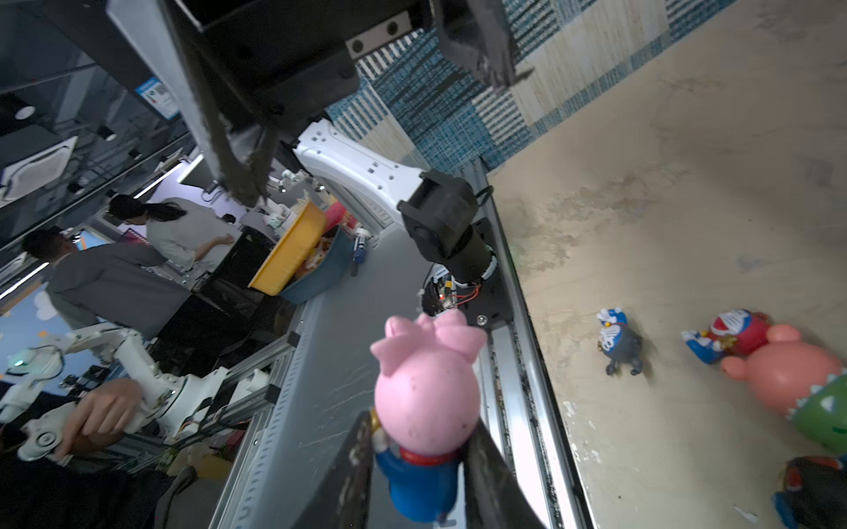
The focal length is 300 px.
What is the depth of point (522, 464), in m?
0.260
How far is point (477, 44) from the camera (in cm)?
10.4
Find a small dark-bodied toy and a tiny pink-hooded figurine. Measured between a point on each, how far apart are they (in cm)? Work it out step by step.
Small dark-bodied toy: at (619, 344), depth ~ 23.9 cm
Tiny pink-hooded figurine: at (428, 390), depth ~ 7.4 cm
Gap in the image plane ~ 16.2 cm
Depth gap = 23.9 - 7.4 = 16.5 cm
Straight-line distance = sqrt(gap in the image plane**2 + depth gap**2) = sqrt(16.2**2 + 16.5**2) = 23.1 cm
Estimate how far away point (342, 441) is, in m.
0.409
